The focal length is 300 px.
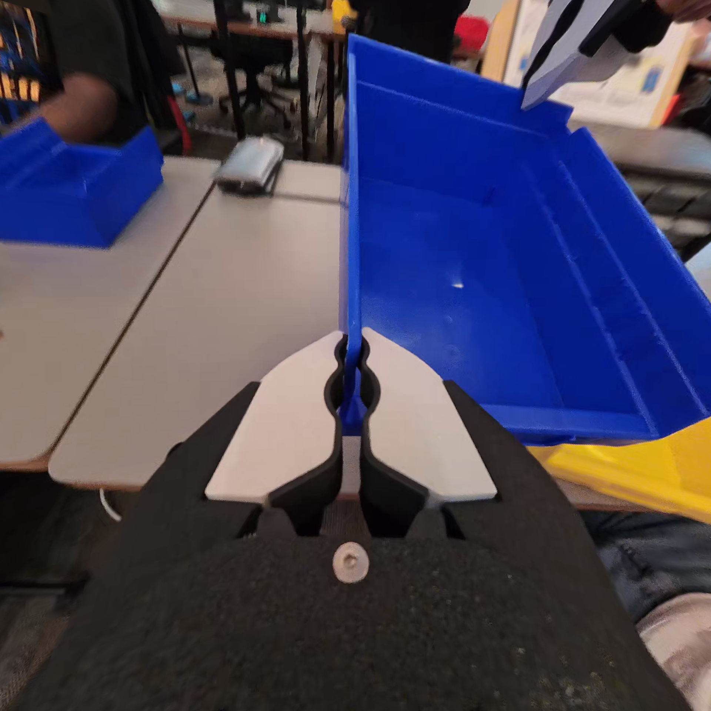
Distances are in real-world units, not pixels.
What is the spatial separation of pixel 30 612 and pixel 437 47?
2.526 m

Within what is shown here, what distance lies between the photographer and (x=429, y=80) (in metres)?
0.255

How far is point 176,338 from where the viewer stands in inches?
16.22

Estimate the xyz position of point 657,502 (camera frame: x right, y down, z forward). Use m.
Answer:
(0.305, 0.149, 0.302)

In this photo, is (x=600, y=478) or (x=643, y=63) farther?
(x=643, y=63)

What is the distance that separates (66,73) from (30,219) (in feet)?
1.841

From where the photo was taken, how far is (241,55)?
2.183m

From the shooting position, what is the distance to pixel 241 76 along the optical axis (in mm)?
2989

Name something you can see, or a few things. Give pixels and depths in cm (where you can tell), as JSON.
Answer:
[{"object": "blue plastic drawer bin", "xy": [480, 276], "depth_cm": 28.5}, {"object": "grey table", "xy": [212, 307], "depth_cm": 44.9}, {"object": "yellow bin", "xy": [631, 473]}]

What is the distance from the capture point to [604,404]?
8.20 inches

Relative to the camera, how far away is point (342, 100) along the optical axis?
8.539 ft

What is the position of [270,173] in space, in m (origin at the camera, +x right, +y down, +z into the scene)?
(-0.191, -0.408, 0.670)

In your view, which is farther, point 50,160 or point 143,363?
point 50,160

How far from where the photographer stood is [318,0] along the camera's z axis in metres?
2.321

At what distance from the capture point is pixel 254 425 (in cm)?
7.9

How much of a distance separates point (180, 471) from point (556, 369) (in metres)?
0.274

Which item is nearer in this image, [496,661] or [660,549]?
[496,661]

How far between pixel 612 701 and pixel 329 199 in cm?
73.8
